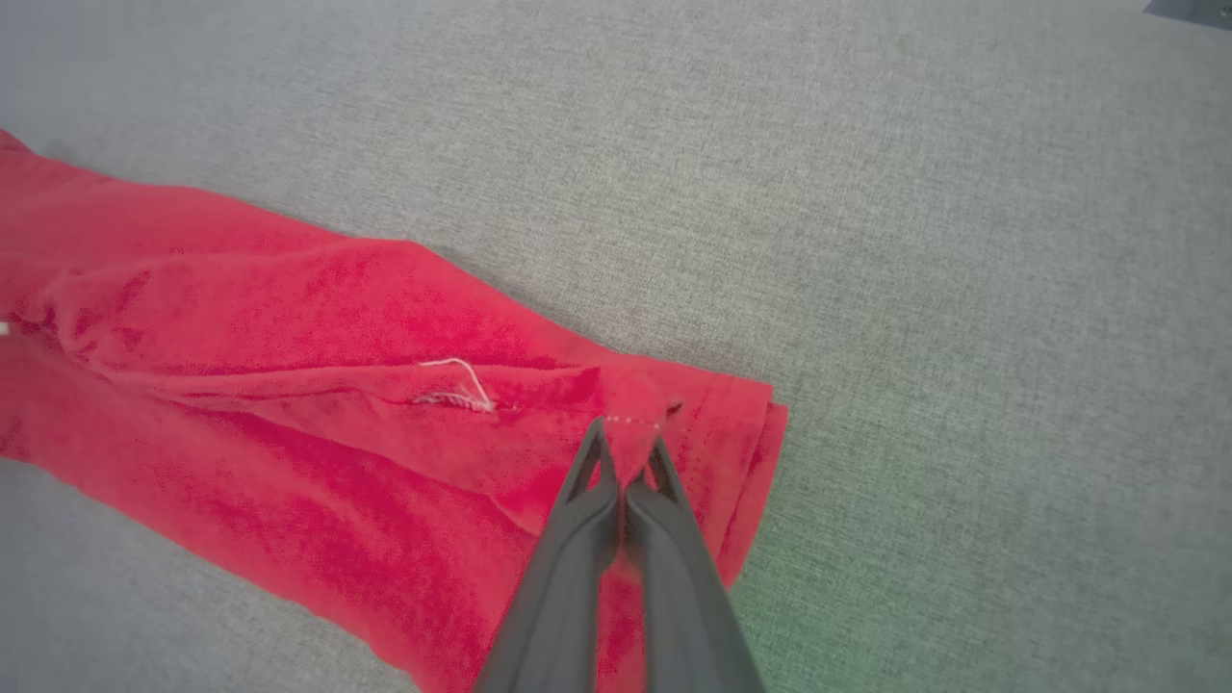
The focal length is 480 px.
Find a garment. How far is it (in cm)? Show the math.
Pixel: (275, 383)
Endpoints: (273, 592), (413, 243)
Apparent size = sqrt((413 - 273)^2 + (592 - 243)^2) = 376 px
True size: about 12.5 cm
Depth = focal length * true size / apparent size = 480 * 12.5 / 376 = 16.0 cm
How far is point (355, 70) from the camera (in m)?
0.227
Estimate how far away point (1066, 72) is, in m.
0.183
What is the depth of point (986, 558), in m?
0.132
